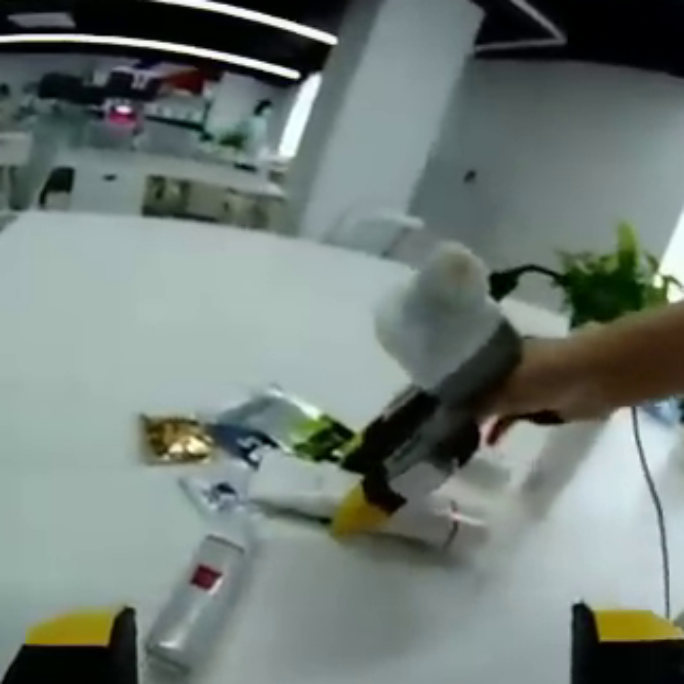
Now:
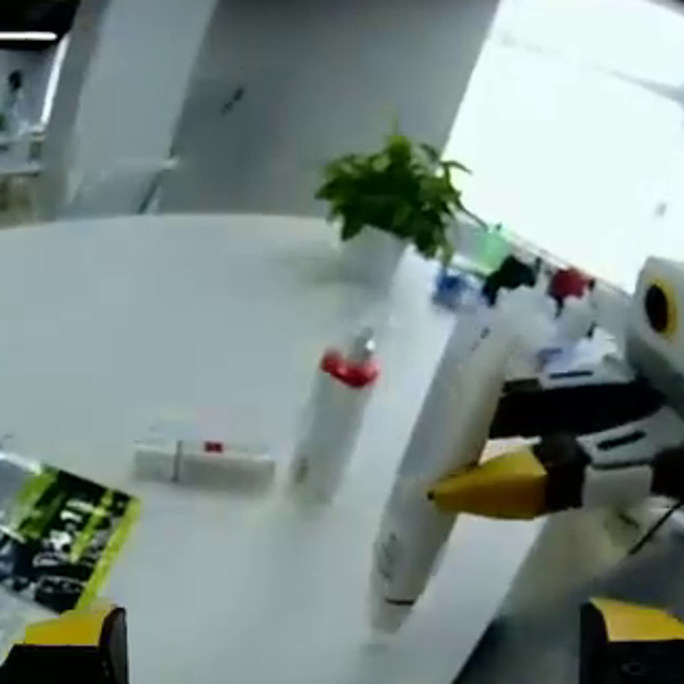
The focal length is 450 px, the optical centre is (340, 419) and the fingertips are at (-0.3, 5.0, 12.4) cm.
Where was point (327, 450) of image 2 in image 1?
[554, 474]
